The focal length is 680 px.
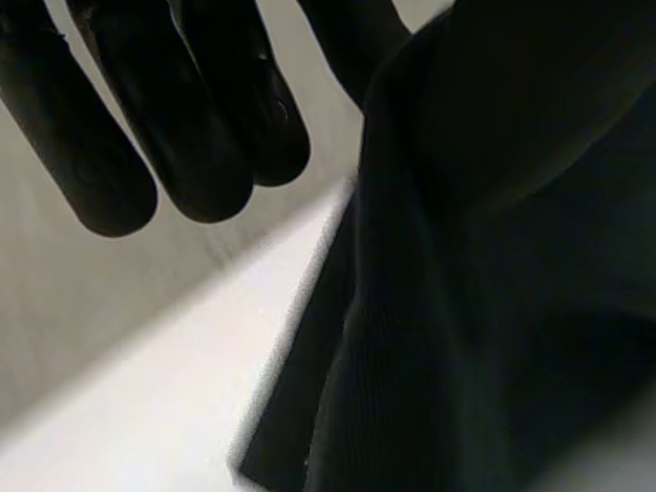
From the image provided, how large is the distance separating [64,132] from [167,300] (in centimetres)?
54.6

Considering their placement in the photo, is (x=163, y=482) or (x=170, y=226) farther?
(x=170, y=226)

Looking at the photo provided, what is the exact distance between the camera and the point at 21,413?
0.591m

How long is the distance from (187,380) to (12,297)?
0.585 feet

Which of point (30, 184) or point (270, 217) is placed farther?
point (270, 217)

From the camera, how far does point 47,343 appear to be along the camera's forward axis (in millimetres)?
594

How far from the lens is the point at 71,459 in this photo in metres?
0.505

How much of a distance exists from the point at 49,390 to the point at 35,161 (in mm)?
205

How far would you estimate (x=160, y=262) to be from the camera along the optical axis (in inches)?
25.04

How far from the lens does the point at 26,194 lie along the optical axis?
563 mm

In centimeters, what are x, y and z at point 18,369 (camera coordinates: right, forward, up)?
(-27.3, 58.5, -10.9)

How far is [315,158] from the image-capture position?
714mm

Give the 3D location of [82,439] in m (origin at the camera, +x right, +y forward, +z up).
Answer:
(-0.192, 0.522, -0.150)

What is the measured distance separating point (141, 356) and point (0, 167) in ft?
0.662

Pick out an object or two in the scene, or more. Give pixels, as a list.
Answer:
- cloth (563, 238)

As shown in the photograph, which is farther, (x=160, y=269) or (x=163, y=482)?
(x=160, y=269)

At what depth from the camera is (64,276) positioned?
1.939 ft

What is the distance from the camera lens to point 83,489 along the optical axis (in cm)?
46.4
